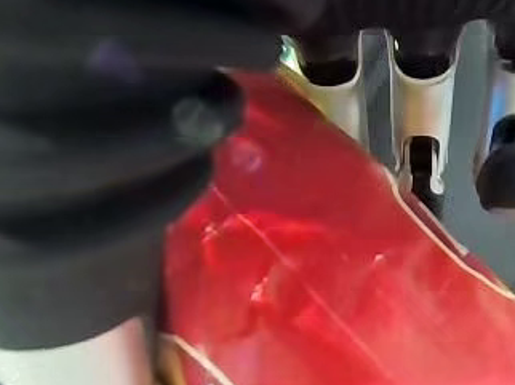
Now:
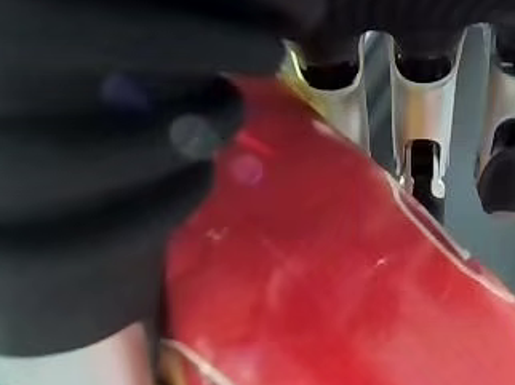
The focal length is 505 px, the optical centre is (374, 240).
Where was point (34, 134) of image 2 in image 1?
on the gripper
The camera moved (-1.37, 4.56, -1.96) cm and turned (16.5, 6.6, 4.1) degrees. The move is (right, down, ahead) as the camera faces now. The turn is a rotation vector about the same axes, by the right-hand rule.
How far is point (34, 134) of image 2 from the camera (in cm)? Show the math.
Same point in image 1: it moves with the camera, so can't triangulate
Depth: about 4.7 cm
